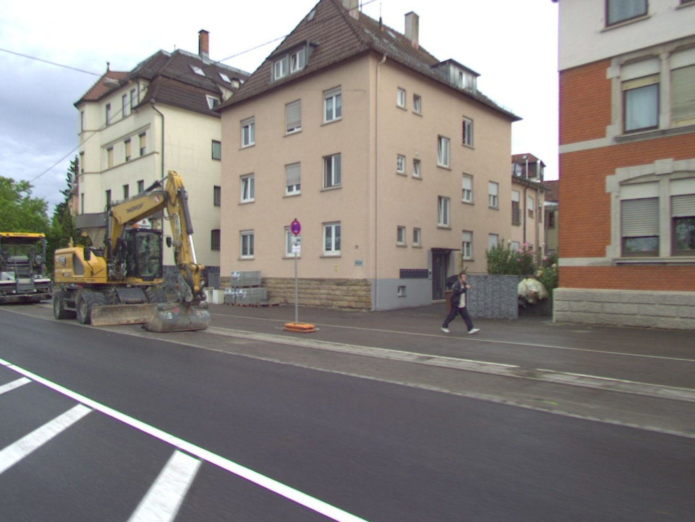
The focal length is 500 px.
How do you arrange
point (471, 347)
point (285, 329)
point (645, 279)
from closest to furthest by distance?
point (471, 347), point (645, 279), point (285, 329)

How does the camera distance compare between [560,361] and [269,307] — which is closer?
[560,361]

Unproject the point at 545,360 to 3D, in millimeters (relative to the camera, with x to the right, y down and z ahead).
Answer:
(3705, 1825, 9813)

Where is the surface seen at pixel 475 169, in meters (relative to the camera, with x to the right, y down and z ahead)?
(6.46, -4.51, 26.14)

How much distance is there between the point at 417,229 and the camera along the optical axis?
2209cm

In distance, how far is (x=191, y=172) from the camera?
110 feet

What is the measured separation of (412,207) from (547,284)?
662 centimetres

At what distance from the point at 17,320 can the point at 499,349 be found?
1912 centimetres

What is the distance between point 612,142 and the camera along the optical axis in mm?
14214

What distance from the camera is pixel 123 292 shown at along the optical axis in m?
17.2

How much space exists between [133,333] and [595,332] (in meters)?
12.9

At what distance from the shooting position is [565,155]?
49.2 feet

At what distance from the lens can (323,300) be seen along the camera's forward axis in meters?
21.1

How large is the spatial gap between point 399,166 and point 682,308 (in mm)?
11495

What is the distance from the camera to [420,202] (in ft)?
73.2

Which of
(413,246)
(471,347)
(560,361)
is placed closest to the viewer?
(560,361)

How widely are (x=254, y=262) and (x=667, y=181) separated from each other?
55.2 ft

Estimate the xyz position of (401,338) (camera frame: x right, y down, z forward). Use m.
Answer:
(1.37, 1.95, 13.02)

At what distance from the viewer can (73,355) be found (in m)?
9.90

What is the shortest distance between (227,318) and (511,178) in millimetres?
18274

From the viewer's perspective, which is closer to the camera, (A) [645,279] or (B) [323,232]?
(A) [645,279]

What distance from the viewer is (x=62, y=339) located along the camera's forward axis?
1313 centimetres

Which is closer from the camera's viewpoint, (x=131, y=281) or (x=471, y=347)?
(x=471, y=347)
